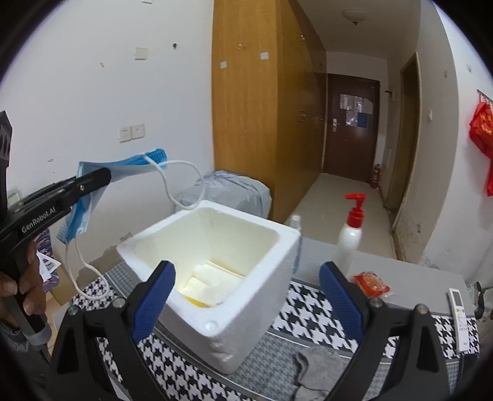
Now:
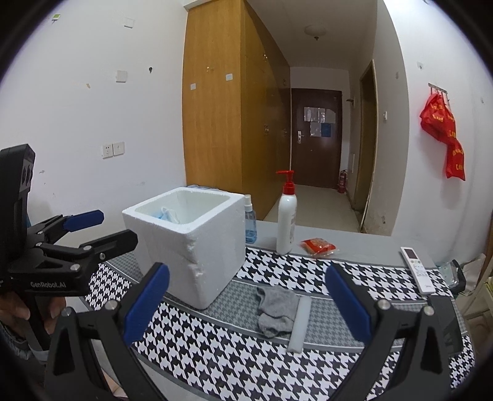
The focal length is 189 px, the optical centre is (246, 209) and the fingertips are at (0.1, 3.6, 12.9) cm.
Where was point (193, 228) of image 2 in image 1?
[224, 322]
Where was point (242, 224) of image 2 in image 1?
[289, 272]
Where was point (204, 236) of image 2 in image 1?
[240, 322]
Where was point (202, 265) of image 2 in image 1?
[233, 348]
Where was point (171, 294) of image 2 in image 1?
[188, 348]
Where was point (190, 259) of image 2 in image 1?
[217, 350]
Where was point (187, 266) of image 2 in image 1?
[213, 355]
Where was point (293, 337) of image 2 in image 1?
out of view
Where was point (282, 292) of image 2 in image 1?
[327, 359]
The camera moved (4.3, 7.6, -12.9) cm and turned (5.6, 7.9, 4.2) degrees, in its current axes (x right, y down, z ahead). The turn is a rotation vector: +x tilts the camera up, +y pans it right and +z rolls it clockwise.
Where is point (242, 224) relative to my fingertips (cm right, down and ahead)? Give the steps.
Same point in image 1: (289, 272)
Lens distortion: small
With the camera's turn undone = (289, 272) rotated by (-5.6, -7.9, -4.2) degrees = (269, 289)
Shift in y = 289 − 224 = 65 px
Pixels from centre = 289 − 209 = 80 px
Depth = (focal length × move down − pixels from centre × move ahead) ÷ shift = (189 × 7.6 − 80 × (-12.9)) ÷ 65 = (1436.4 − (-1032)) ÷ 65 = 2468.4 ÷ 65 = 38.0 cm
Right of the camera ≈ -1.0 cm
Down from the camera ≈ 2.8 cm
Offset = (right, down, depth) − fingertips = (-1.0, 2.8, 38.0) − (0.1, 3.6, 12.9) = (-1.1, -0.8, 25.1) cm
Would the fingertips close on that exact spot? no
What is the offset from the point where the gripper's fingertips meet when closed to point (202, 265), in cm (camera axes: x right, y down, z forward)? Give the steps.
Same point in image 1: (233, 348)
Lens distortion: too large to triangulate
Depth ≈ 26.8 cm
Right of the camera ≈ -6.5 cm
Down from the camera ≈ 8.2 cm
Offset = (right, down, depth) − fingertips = (-6.5, 8.2, 26.8) − (0.1, 3.6, 12.9) = (-6.6, 4.6, 13.9) cm
Would the fingertips close on that exact spot? no
